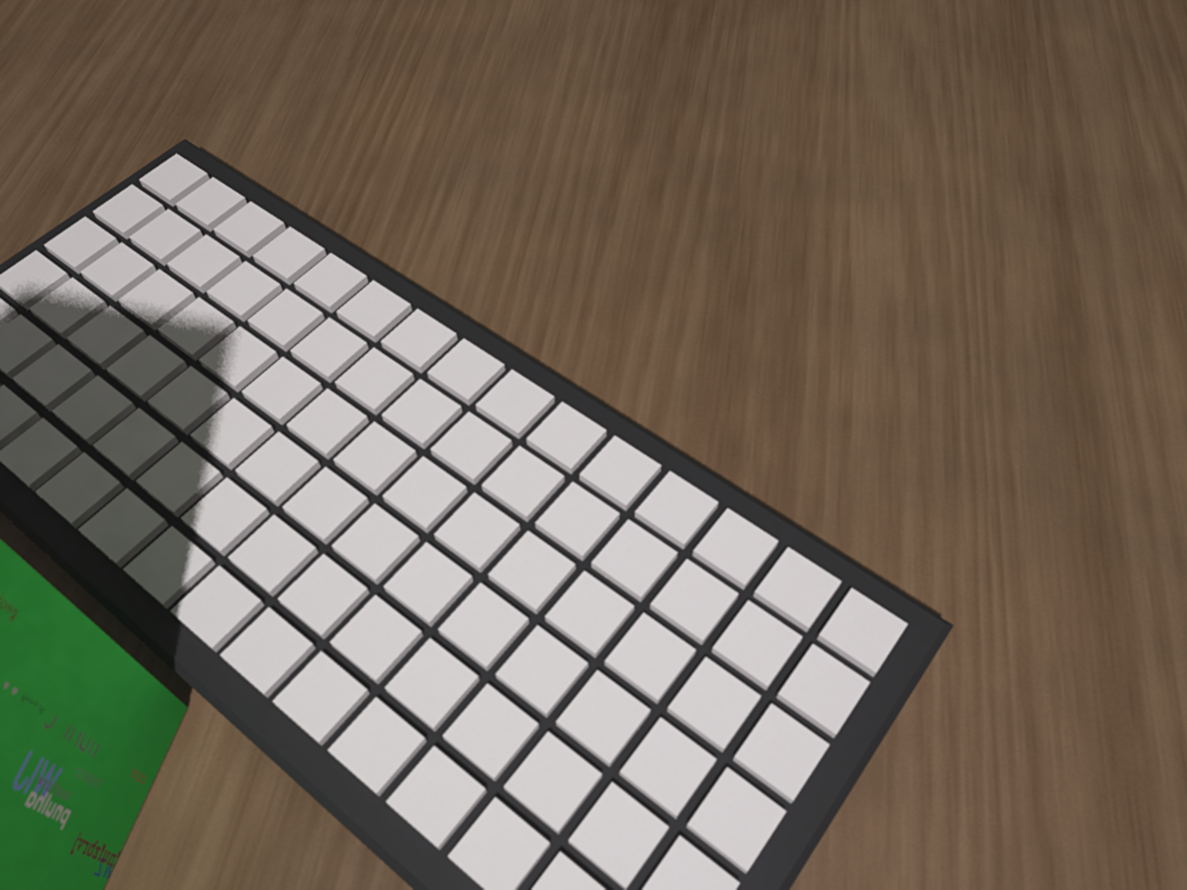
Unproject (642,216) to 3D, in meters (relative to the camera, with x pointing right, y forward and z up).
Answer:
(0.017, 0.349, 0.080)

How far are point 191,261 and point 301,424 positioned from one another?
0.077 m

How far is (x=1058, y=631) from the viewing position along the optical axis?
0.265m

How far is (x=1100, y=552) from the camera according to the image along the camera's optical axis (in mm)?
278

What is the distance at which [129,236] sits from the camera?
32.6 cm

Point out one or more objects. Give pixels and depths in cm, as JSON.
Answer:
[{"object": "keyboard", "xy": [430, 557], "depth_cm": 25.9}]

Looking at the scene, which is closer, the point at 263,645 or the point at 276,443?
the point at 263,645

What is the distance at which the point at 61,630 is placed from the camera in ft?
0.649

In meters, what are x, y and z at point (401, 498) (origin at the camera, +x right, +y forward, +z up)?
(-0.052, 0.269, -0.015)

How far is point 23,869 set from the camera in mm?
200

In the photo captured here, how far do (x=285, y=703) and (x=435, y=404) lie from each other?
0.092 metres

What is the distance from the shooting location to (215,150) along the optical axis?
1.210 feet

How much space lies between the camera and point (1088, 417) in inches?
11.89

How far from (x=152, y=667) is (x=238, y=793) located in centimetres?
4.3

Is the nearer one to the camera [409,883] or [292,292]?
[409,883]

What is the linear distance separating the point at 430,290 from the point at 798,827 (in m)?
0.201

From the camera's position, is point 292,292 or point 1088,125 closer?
point 292,292

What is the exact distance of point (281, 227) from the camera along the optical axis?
0.325 metres
